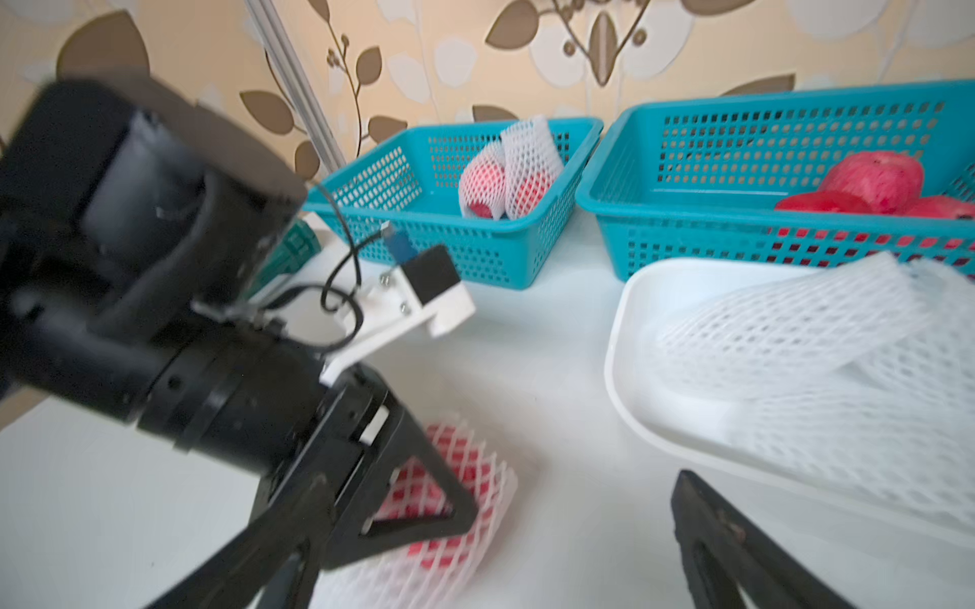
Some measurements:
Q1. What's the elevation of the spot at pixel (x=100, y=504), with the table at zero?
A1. approximately 0.000 m

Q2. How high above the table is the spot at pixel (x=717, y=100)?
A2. approximately 0.100 m

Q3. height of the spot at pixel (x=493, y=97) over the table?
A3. approximately 0.127 m

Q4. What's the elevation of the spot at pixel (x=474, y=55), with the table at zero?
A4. approximately 0.183 m

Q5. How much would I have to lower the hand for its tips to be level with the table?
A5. approximately 0.151 m

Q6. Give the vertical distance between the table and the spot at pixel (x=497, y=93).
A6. approximately 0.131 m

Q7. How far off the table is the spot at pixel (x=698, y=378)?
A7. approximately 0.021 m

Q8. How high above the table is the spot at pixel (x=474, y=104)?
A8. approximately 0.119 m

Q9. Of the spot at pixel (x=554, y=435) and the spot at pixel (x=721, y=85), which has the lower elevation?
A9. the spot at pixel (x=554, y=435)

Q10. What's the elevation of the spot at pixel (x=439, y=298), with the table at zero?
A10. approximately 0.131 m

